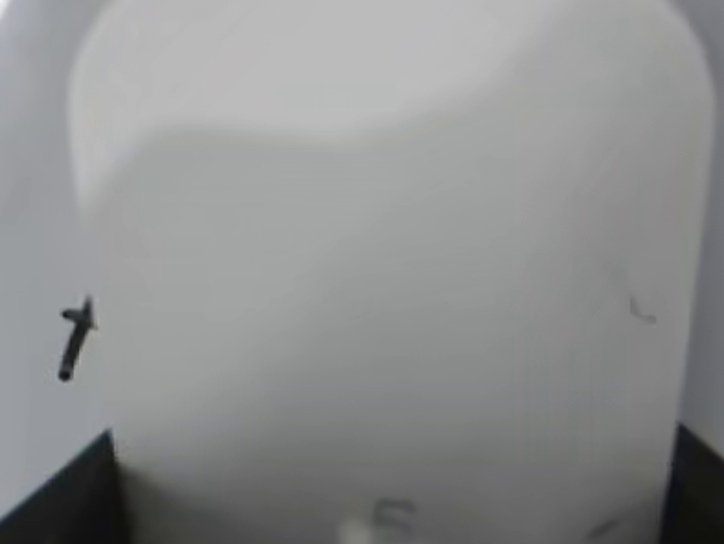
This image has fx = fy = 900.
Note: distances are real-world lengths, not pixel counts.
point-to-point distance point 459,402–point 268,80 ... 4.0 cm
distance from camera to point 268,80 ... 8.9 cm
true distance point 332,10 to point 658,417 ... 5.6 cm
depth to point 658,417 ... 9.9 cm
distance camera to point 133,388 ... 10.2 cm
